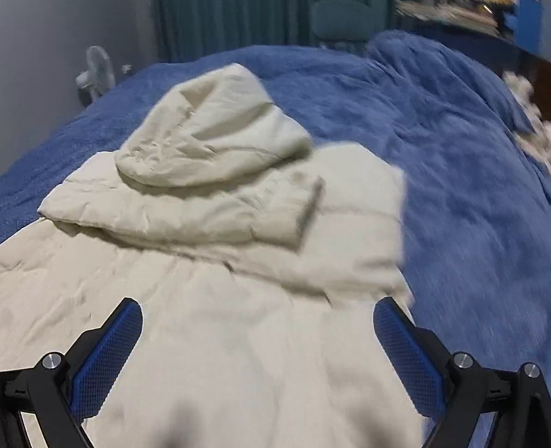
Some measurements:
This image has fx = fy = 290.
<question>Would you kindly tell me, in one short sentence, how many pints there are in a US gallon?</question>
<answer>There are eight pints in a US gallon.</answer>
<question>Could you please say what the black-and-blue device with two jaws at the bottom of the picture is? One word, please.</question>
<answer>Gripper</answer>
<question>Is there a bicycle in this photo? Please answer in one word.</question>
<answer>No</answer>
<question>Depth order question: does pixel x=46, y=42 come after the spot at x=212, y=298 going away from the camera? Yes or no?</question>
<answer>Yes</answer>
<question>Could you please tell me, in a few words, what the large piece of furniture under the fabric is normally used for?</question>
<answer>Sleeping or resting on</answer>
